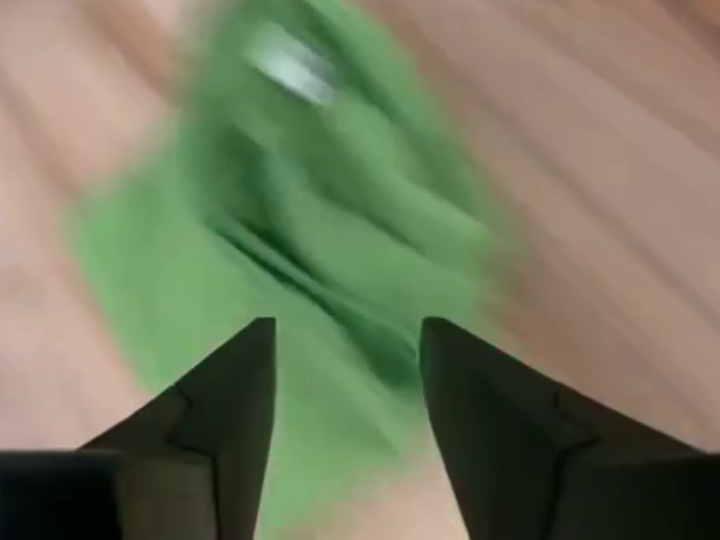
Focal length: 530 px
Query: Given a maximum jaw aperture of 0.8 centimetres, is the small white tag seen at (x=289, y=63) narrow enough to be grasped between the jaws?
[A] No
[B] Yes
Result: A
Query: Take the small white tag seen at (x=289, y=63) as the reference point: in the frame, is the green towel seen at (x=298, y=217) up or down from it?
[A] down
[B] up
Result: A
